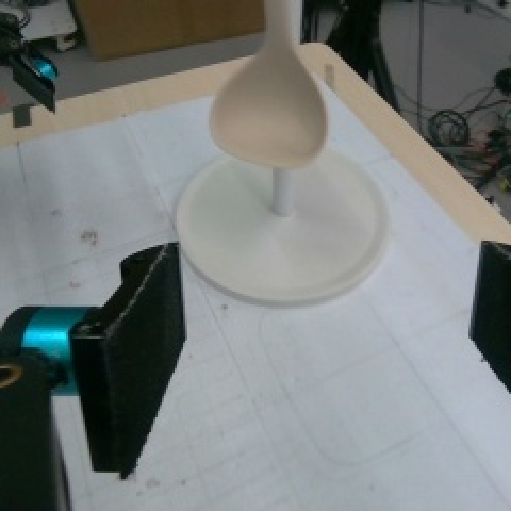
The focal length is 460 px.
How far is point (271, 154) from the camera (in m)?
0.333
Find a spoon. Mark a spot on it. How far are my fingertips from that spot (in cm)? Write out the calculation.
Where the fingertips would meet: at (317, 281), depth ≈ 11.2 cm
Spoon: at (267, 118), depth ≈ 33.1 cm
Ahead = object depth - fingertip depth = 33.1 - 11.2 = 21.9 cm
Right of the fingertips ≈ -1.8 cm
Down from the fingertips ≈ -10.4 cm
Total distance = √(ahead² + right² + down²) = √(21.9² + (-1.8)² + (-10.4)²) = 24.3 cm
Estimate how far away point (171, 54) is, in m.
1.867
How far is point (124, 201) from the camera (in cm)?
47.8
